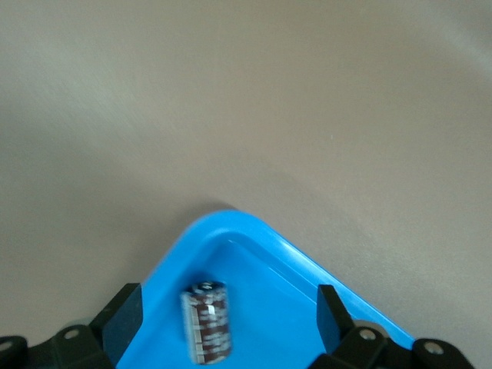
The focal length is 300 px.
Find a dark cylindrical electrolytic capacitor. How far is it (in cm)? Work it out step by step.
Position in the image: (207, 323)
Endpoints: (184, 325), (228, 320)
Apparent span = √((228 - 184)² + (325 - 320)²) = 44 px
Actual span ≈ 2.9 cm
Depth = focal length · actual span / apparent span = 300 · 2.9 / 44 = 19.8 cm
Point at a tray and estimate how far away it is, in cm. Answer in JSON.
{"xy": [254, 254], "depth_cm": 22.0}
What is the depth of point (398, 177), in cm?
23.4
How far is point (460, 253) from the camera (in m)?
0.24
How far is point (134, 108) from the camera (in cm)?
22.0
